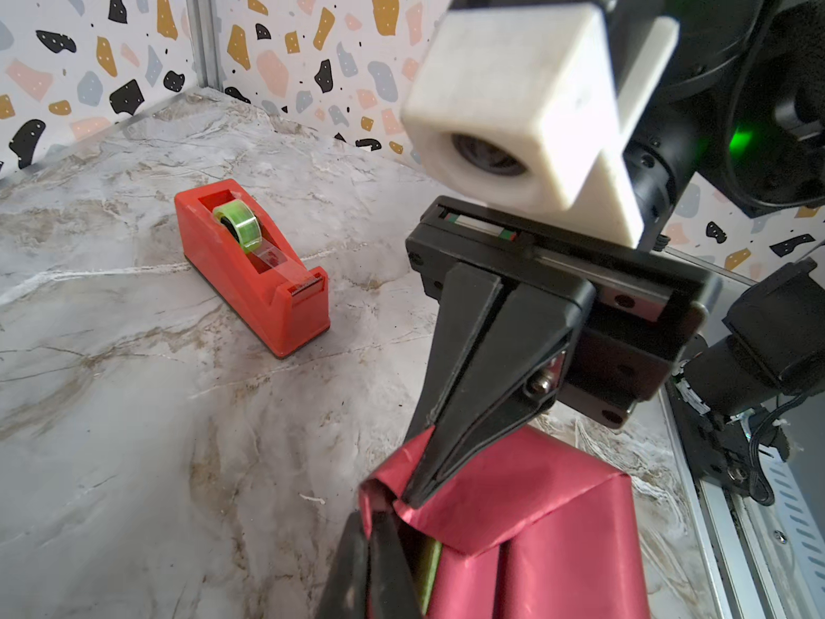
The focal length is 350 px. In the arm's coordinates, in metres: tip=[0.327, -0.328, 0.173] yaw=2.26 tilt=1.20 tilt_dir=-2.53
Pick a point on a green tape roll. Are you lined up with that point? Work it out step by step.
Green tape roll: at (233, 214)
Going straight down, the gripper lands at: (317, 612)
Error right in the picture ≈ -0.097 m
Error up in the picture ≈ 0.236 m
Picture right, in the arm's axes = (cos(yaw), sin(yaw)) = (cos(2.26), sin(2.26)) = (-0.636, 0.772)
Picture up, in the arm's axes = (-sin(yaw), cos(yaw)) = (-0.772, -0.636)
Move = error right * picture right + error up * picture up = -0.097 * (-0.636, 0.772) + 0.236 * (-0.772, -0.636) = (-0.120, -0.225) m
New position = tip + move = (0.327, -0.328) + (-0.120, -0.225) = (0.207, -0.553) m
Distance to move = sqrt((-0.120)^2 + (-0.225)^2) = 0.255 m
Lined up (within 0.02 m)? 0.255 >= 0.02, so no
